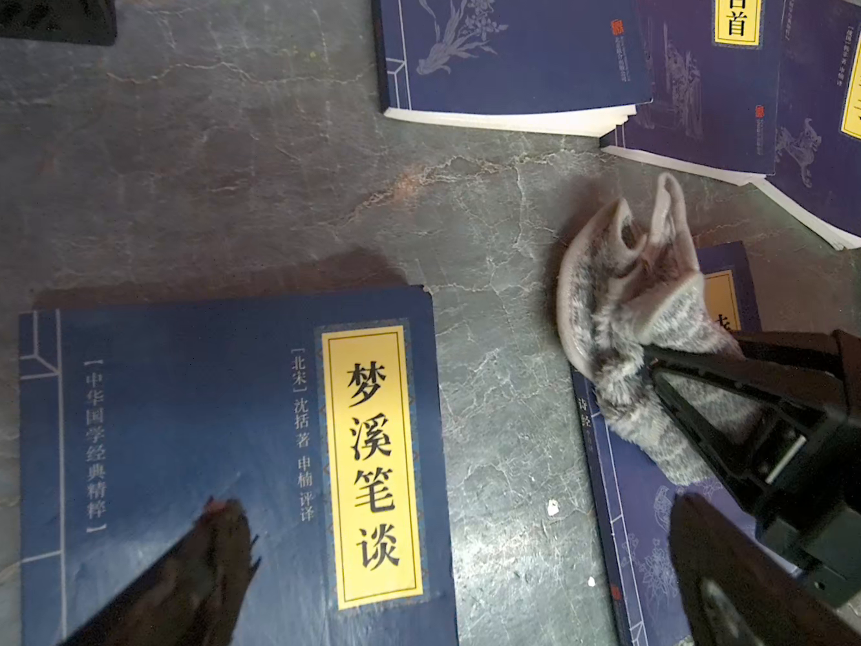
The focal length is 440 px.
- If the arm reached for the image centre instead of the book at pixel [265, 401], which way would it need to shift to reach the book, left or right?
a: left b: right
- a
- Want the book farther from the image centre? Push it from which side, right or left?
a: right b: left
- a
- I want a half-size crop that includes the grey fluffy cloth at pixel [631, 275]. Which half do I discard, right or left?
a: left b: right
- a
